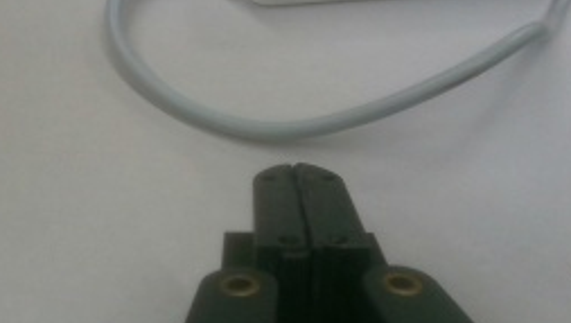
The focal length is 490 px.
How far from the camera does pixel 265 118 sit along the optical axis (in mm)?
197

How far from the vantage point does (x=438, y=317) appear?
0.065 m

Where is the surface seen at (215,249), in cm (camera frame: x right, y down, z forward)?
(-2.4, 3.0, 16.4)

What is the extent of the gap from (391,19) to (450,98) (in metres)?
0.052

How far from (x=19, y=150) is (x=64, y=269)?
0.053m

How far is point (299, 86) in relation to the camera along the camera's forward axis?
0.209m

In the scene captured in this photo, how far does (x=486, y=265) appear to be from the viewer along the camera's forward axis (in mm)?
172

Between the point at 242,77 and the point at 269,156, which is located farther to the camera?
the point at 242,77

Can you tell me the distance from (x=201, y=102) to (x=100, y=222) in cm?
6.3

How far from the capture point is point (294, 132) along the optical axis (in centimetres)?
18.7

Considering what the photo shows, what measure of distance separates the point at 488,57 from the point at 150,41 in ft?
0.450

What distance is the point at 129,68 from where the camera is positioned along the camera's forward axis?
19.4cm

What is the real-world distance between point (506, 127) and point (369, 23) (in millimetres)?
78

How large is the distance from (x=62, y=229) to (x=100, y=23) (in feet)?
0.337

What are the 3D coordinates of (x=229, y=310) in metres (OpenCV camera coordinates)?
(-0.008, 0.020, 0.065)

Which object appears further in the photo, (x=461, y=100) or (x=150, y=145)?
(x=461, y=100)

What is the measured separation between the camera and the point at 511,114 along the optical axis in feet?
0.699

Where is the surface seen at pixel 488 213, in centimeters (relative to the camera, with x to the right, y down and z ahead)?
(7.4, 1.9, 18.4)

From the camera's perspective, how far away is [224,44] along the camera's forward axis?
0.716 ft

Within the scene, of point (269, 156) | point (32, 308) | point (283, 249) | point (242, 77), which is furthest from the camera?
point (242, 77)

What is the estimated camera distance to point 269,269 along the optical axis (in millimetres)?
79

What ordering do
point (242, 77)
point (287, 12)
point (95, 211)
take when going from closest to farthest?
point (95, 211)
point (242, 77)
point (287, 12)

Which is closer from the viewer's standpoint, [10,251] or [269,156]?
[10,251]
